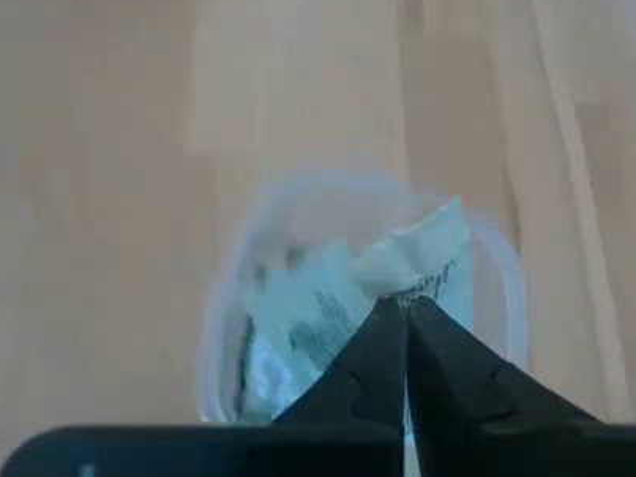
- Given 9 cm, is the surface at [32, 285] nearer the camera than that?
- No.
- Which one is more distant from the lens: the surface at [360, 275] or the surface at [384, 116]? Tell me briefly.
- The surface at [384, 116], by depth.
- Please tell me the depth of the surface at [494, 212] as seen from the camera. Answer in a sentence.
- That's 22.6 cm.
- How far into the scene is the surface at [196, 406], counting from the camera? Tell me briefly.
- Close to 17.1 cm.
